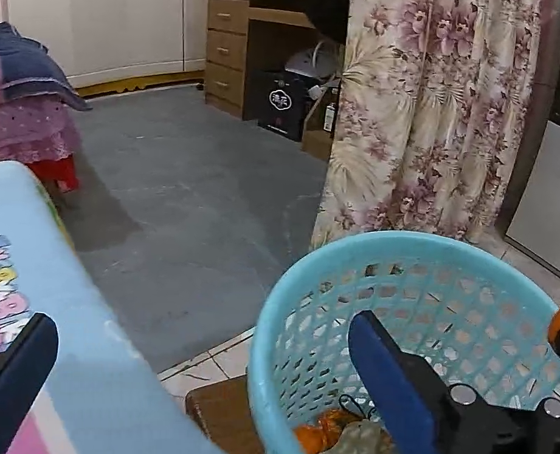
pixel of the cartoon tablecloth ... (79, 411)
camera depth of the spot at pixel (156, 354) ... 29.1 inches
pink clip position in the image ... can't see any pink clip
the spot at pixel (231, 145) vs the spot at pixel (64, 258) closest ... the spot at pixel (64, 258)
